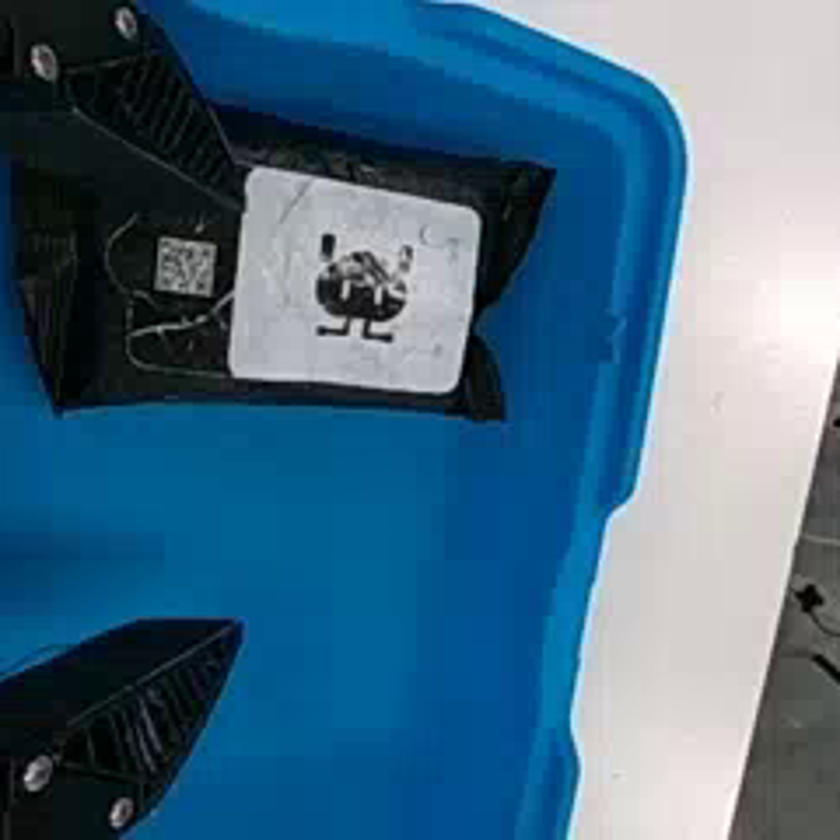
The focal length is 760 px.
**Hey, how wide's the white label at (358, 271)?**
6.6 centimeters

